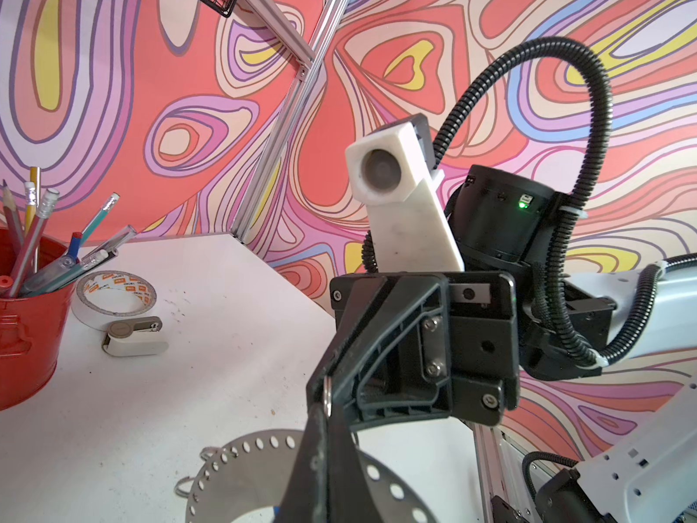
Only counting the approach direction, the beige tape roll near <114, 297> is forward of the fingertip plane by twenty-nine centimetres.
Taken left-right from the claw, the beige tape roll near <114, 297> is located twenty-nine centimetres left.
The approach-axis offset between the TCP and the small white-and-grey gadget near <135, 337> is twenty-one centimetres.
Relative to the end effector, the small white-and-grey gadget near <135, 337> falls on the left.
